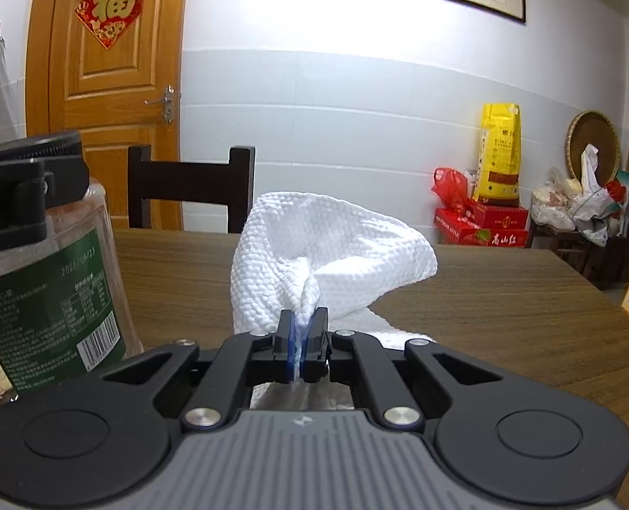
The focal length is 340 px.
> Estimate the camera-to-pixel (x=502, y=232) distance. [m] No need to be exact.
1.6 m
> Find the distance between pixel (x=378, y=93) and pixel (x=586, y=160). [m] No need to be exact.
1.4 m
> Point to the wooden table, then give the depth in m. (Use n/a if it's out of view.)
(x=501, y=297), 0.3 m
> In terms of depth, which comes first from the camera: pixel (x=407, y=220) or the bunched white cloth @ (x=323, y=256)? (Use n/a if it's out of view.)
The bunched white cloth @ (x=323, y=256)
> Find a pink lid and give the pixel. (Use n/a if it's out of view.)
n/a
